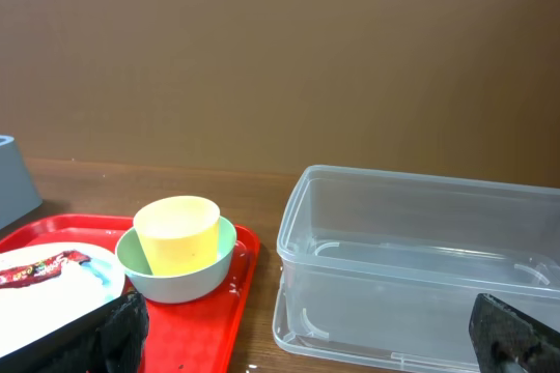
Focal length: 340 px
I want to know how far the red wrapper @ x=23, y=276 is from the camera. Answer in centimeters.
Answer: about 31.7 cm
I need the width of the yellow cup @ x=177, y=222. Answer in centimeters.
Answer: about 6.7 cm
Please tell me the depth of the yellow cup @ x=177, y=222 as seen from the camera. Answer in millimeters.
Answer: about 320 mm
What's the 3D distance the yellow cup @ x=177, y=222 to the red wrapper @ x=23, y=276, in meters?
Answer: about 0.156 m
